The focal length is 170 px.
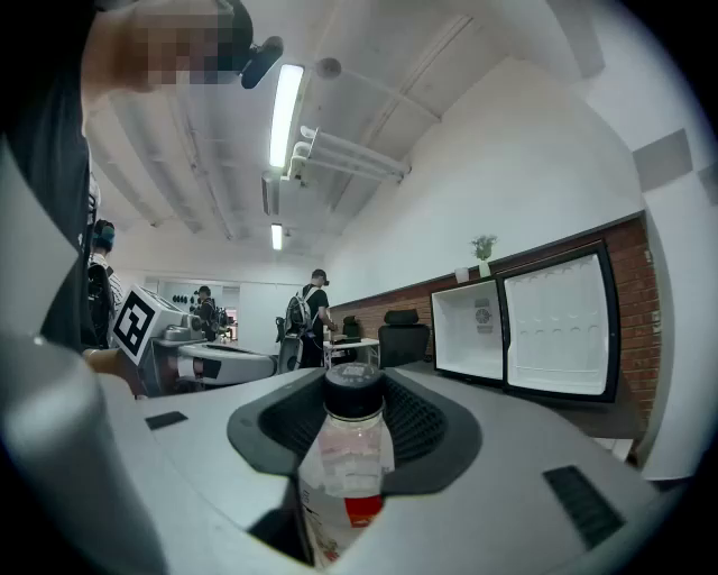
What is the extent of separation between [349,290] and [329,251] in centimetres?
197.6

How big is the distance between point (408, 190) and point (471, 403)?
211.1 centimetres

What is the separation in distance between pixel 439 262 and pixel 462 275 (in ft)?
2.103

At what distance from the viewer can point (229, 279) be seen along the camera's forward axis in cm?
418.0

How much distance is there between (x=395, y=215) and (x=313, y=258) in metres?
3.591

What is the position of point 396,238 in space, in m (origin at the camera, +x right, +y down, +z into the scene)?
(0.477, -0.582, 2.087)

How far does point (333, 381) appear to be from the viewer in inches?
3.32

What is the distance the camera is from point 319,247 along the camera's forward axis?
485.7cm

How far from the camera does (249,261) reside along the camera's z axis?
4492 millimetres

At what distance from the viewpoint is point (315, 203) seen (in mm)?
3116

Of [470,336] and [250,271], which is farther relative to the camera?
[250,271]

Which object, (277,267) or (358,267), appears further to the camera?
(277,267)

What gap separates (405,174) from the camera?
75.10 inches

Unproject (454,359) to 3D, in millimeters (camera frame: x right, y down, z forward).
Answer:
(578, 457, 891)

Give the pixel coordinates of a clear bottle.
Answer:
[351, 471]

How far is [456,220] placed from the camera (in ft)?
4.258

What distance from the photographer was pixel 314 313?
205.4 centimetres

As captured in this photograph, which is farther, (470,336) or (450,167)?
(450,167)
